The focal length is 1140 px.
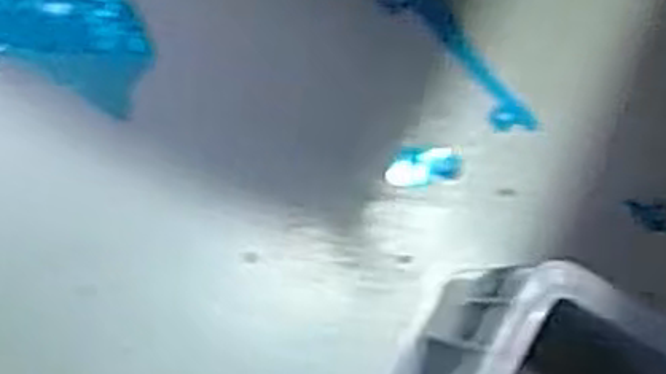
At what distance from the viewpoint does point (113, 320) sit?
0.850 metres

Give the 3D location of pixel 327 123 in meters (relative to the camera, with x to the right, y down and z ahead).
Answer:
(-0.005, -0.049, 0.870)

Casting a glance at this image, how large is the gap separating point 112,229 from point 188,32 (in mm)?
162

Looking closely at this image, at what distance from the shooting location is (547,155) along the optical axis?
88.4 cm

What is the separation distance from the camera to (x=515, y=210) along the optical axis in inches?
34.42

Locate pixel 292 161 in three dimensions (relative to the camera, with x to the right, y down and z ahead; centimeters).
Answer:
(-3.1, -2.0, 86.6)

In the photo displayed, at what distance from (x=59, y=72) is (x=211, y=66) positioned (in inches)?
4.53

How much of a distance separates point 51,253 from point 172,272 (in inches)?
3.62

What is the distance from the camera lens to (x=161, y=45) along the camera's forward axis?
0.867m

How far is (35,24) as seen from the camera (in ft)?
2.782

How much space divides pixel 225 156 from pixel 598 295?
0.346m

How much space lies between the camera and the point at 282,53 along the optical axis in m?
0.876

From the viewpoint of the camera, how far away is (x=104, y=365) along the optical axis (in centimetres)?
84.6

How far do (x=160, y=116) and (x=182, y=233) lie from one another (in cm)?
9.0

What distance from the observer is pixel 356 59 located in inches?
34.45

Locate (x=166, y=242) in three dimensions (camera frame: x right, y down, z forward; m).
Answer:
(-0.125, 0.042, 0.855)

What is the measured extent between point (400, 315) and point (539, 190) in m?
0.144

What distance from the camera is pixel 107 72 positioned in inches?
33.54
